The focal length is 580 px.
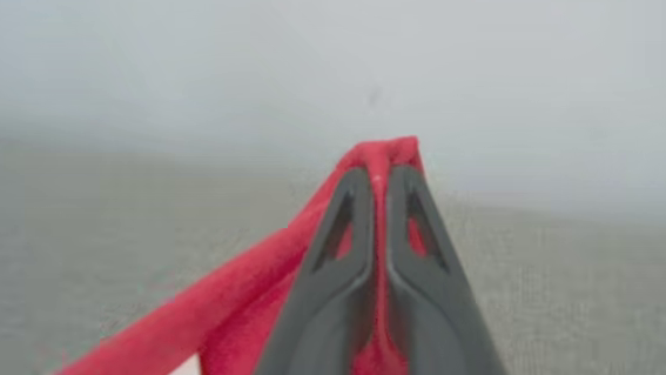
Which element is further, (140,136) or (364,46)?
(140,136)

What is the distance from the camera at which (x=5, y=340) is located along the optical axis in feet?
0.917

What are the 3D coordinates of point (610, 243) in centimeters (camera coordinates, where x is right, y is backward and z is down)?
(16.5, -32.6, 3.3)

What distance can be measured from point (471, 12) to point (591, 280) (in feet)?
0.750

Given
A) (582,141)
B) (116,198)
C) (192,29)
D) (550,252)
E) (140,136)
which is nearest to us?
(550,252)

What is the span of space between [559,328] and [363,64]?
0.939 ft

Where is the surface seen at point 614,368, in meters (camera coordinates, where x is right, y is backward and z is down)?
(0.125, -0.243, 0.080)

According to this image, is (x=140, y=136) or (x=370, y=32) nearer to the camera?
(x=370, y=32)

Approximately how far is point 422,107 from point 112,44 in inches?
11.65

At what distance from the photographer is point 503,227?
343 mm

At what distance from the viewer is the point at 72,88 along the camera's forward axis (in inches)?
23.58

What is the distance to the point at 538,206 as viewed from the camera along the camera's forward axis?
490mm

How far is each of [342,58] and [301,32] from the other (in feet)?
0.133

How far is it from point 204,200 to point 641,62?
327 mm

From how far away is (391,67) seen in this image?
1.548ft

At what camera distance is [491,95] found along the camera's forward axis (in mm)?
455

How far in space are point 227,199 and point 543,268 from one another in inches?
7.89

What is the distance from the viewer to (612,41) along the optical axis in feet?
1.317

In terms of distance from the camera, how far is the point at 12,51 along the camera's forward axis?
59.9cm

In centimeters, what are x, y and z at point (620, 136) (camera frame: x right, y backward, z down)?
(23.0, -43.4, -4.1)

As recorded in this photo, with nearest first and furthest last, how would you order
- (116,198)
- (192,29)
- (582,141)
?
(116,198) → (582,141) → (192,29)

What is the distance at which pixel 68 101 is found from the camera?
60.8cm
